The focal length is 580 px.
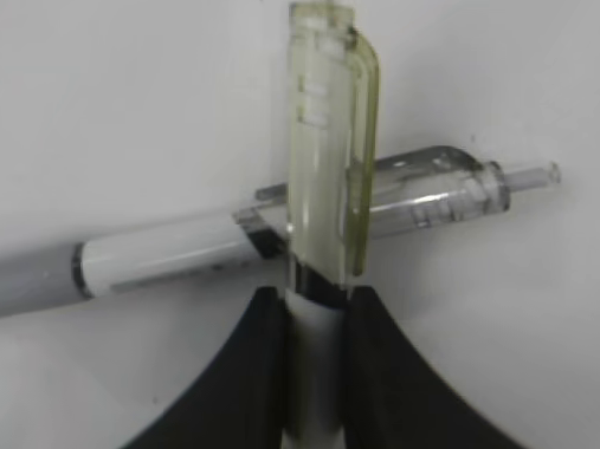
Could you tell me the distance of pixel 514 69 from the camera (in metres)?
0.12

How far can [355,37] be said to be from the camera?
9.4 centimetres

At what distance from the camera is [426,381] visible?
84mm

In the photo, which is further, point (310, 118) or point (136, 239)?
point (136, 239)

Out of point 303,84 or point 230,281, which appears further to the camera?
point 230,281

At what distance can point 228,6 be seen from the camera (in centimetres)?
11.5

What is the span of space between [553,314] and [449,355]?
0.95 inches

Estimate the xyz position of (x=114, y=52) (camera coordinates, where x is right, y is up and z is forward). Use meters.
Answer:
(-0.038, 0.035, 0.117)

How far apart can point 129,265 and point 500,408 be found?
8.5cm

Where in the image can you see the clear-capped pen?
(321, 158)

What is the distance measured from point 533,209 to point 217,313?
0.232ft

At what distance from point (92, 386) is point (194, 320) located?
0.085ft

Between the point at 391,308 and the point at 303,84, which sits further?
the point at 391,308

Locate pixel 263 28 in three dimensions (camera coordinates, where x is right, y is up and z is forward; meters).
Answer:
(-0.007, 0.040, 0.116)

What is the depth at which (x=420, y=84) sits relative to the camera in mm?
118

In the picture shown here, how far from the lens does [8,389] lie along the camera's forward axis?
0.423 feet

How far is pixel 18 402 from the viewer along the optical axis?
12.9 centimetres

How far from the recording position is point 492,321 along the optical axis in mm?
127
